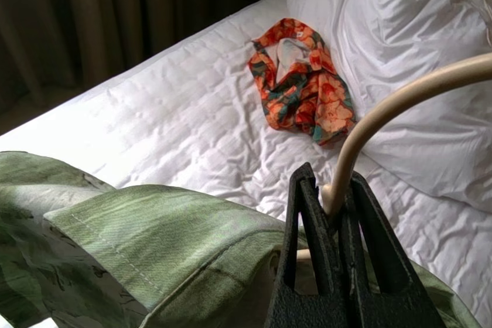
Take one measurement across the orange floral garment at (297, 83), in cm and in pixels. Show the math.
True span ≈ 22.2 cm
Opposite edges: (261, 96), (335, 70)
Span in the image = √((335 - 261)² + (96 - 70)²) = 78 px
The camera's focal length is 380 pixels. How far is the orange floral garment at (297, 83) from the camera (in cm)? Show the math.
Depth = focal length × true span / span in the image = 380 × 22.2 / 78 = 108.2 cm
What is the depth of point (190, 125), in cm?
98.1
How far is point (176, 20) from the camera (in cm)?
181.5
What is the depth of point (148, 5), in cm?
165.8
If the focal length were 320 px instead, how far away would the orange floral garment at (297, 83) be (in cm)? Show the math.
Depth = focal length × true span / span in the image = 320 × 22.2 / 78 = 91.1 cm
